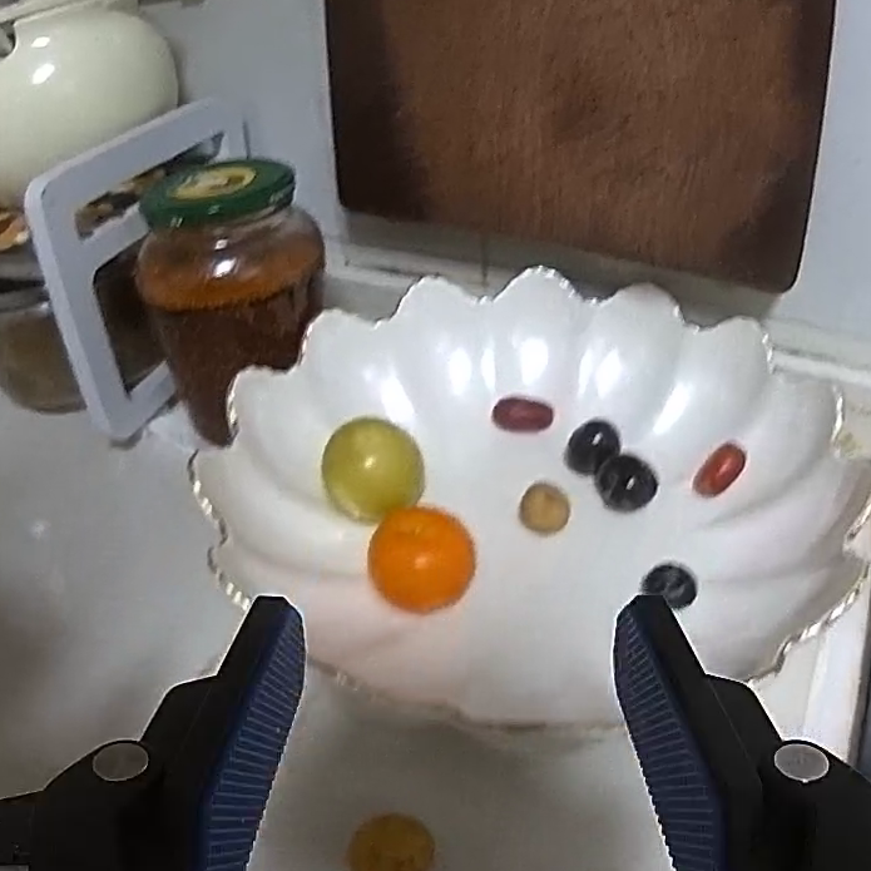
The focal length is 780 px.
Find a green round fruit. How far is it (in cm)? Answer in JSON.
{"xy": [370, 468], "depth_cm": 34.2}
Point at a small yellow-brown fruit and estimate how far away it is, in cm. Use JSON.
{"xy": [392, 850], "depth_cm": 22.1}
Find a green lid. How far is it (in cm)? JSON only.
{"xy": [221, 194], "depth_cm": 35.8}
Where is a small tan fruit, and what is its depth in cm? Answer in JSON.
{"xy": [545, 509], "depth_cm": 34.3}
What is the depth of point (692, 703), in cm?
8.8
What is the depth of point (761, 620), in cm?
27.9
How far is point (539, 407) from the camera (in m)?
0.411
